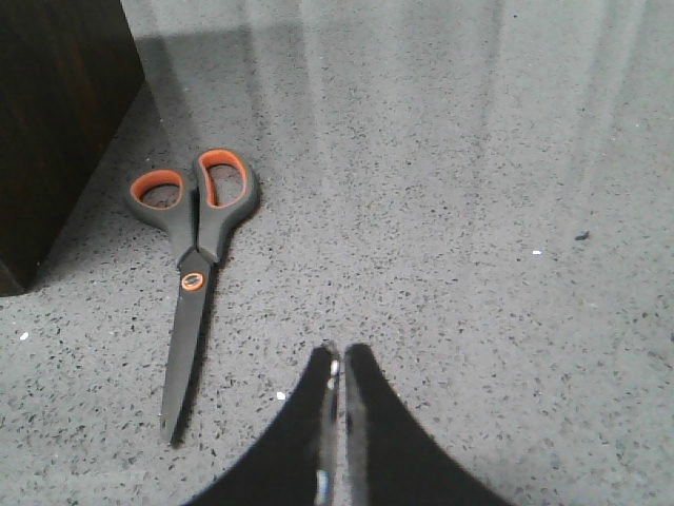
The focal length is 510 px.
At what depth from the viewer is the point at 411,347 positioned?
0.23 m

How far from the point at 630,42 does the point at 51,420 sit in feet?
1.63

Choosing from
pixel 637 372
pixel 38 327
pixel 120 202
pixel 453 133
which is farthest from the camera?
pixel 453 133

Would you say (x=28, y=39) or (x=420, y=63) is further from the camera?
(x=420, y=63)

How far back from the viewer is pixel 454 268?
0.860 feet

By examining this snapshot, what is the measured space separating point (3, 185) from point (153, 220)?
0.07 meters

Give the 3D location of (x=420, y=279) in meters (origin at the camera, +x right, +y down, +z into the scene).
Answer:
(0.040, 0.019, 0.258)

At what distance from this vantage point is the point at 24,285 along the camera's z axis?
26.9cm

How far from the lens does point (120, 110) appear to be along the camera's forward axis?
39.9 centimetres

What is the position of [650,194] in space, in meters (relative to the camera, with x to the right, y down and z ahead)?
(0.175, -0.027, 0.294)

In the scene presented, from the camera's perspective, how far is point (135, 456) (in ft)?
0.66

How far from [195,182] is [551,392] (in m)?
0.23

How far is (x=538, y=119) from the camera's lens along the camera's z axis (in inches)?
14.27

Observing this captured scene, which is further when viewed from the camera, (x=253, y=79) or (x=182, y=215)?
(x=253, y=79)

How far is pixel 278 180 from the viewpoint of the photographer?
13.02 inches

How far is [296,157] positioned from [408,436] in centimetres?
29.0

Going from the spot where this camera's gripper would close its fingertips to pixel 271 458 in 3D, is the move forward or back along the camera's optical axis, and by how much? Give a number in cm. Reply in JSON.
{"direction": "back", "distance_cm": 4.6}

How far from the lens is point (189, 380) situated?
0.22m

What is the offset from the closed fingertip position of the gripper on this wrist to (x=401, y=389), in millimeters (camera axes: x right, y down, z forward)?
(24, 29, 96)

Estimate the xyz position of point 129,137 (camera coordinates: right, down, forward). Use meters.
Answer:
(-0.156, -0.077, 0.382)

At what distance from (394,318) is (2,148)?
21.0cm

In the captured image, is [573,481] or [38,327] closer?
[573,481]

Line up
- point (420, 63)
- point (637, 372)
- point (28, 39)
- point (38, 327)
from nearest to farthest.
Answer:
point (637, 372), point (38, 327), point (28, 39), point (420, 63)

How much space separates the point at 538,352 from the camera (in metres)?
0.22

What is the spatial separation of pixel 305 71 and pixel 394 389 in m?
0.32

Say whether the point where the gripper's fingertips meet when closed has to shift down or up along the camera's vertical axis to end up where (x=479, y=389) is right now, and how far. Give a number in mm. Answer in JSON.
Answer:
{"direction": "down", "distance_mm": 28}

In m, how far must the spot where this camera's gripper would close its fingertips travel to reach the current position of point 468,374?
0.11
